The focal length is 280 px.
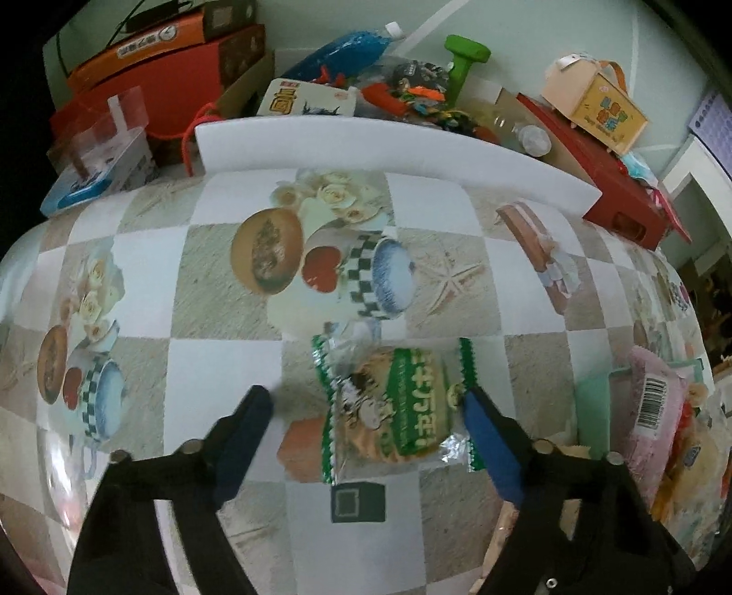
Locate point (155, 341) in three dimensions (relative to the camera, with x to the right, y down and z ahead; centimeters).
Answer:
(-10.8, 1.4, 11.6)

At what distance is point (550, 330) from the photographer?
158 mm

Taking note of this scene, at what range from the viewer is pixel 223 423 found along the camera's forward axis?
0.262ft

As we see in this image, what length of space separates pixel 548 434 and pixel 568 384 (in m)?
0.038

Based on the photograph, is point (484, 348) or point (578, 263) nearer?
point (484, 348)

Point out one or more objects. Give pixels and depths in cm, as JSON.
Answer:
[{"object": "green cracker packet", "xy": [394, 408], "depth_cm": 10.6}, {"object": "tablecloth", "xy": [220, 366], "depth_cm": 11.9}]

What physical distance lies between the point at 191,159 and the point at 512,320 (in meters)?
0.276

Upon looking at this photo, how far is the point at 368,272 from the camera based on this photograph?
5.78 inches

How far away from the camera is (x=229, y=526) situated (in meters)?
0.089

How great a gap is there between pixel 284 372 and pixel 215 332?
4.0cm

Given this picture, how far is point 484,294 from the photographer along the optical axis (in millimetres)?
156

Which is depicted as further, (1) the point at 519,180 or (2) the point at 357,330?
(1) the point at 519,180

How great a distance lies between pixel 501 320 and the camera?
15.3 cm

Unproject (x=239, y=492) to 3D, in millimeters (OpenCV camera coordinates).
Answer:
(-56, 79, 98)

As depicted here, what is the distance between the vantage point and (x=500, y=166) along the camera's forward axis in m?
0.197

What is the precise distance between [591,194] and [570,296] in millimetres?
163

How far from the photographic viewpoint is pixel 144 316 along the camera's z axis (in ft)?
0.386

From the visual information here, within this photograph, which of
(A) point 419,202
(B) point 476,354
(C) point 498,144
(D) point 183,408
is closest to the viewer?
(D) point 183,408
